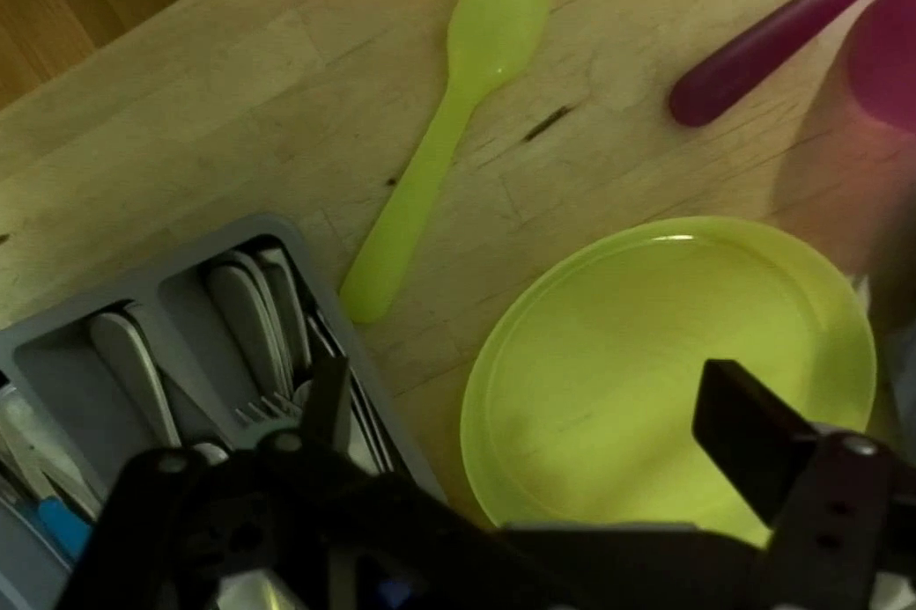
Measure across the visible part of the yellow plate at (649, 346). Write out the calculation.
True size ≈ 18.5 cm
Opposite edges: (475, 361), (876, 390)
Size in pixels = √((876 - 475)² + (390 - 361)²) = 402 px
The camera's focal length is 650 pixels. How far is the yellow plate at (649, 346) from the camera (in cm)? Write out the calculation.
Depth = focal length × true size / size in pixels = 650 × 18.5 / 402 = 29.9 cm
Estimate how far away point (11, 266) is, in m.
0.27
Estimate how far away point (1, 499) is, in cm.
28.6
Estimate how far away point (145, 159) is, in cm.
25.9
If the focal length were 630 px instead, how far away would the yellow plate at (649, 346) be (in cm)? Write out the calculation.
Depth = focal length × true size / size in pixels = 630 × 18.5 / 402 = 29.0 cm
